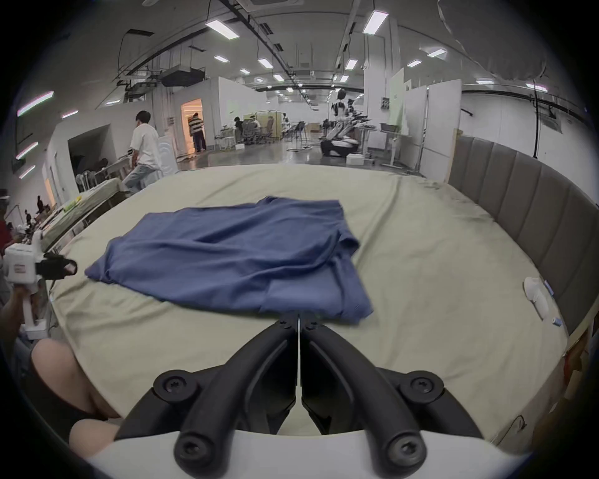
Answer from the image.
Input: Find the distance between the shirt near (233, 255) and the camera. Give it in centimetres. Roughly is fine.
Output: 31 centimetres or so.
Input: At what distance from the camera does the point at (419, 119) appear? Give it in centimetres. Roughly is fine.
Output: About 234 centimetres from the camera.
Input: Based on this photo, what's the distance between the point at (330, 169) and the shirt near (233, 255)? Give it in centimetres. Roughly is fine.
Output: That's roughly 76 centimetres.
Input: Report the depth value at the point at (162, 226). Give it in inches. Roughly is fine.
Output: About 16 inches from the camera.
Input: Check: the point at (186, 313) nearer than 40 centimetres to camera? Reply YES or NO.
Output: YES
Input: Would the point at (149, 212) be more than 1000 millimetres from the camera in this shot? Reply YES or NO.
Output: NO
